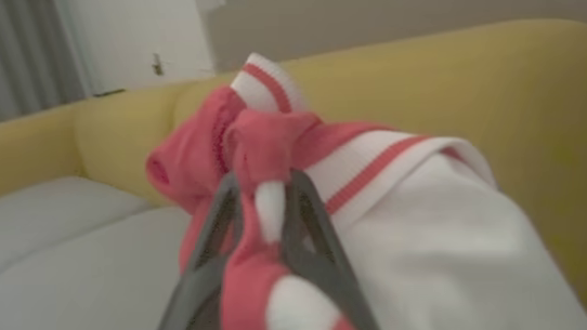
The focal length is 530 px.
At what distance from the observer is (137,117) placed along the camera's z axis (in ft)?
5.90

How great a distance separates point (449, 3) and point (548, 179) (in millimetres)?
490

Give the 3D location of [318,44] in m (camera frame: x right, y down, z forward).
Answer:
(0.067, -0.320, 1.400)

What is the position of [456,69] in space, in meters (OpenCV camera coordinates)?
(0.226, -0.133, 0.743)

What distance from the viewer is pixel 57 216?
1.73 m

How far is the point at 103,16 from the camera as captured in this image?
2.64 metres

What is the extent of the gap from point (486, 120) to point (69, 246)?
1081 mm

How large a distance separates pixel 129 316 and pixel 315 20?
87.9 cm

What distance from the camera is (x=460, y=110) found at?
72.2 centimetres

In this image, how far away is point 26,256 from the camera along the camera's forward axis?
4.566 feet

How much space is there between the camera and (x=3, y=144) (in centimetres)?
241.2

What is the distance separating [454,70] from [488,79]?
59 mm

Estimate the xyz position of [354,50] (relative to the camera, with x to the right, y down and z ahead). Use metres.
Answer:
(0.122, -0.230, 1.059)

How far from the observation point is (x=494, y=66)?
704 millimetres

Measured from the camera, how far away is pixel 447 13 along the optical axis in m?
1.05

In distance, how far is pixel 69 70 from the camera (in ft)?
11.21
